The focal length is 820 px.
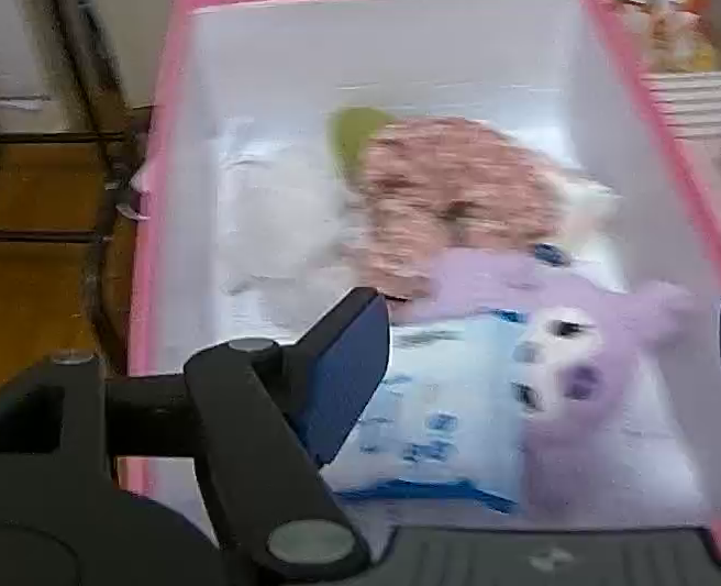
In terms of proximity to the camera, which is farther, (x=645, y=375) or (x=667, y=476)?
(x=645, y=375)

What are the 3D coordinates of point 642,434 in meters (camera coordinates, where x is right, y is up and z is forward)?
(0.120, -0.066, 0.343)

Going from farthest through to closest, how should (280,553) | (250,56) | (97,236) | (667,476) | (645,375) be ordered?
(97,236) > (250,56) > (645,375) > (667,476) > (280,553)

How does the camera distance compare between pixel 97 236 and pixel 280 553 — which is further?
pixel 97 236

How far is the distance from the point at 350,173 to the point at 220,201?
0.245ft

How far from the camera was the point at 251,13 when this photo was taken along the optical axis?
1.267ft

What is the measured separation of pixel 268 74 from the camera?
0.417m

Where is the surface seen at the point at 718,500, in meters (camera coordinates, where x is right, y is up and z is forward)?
(0.139, -0.090, 0.305)

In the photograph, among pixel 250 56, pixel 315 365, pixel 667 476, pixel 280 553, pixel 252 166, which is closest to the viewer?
pixel 280 553

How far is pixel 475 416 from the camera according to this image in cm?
30.7

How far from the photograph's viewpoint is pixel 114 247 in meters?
1.276

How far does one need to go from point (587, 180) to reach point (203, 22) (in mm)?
205

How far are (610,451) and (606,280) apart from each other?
9.2 centimetres

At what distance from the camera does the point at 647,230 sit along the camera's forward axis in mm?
343

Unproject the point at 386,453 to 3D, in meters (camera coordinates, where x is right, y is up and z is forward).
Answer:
(0.008, -0.061, 0.311)

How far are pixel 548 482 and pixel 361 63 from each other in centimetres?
22.8

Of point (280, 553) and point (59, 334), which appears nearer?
point (280, 553)

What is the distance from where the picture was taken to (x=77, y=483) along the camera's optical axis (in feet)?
0.244

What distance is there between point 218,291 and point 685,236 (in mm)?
222

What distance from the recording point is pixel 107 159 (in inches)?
43.13

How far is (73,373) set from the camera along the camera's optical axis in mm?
102

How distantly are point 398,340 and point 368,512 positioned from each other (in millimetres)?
72

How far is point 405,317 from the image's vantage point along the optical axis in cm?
36.1
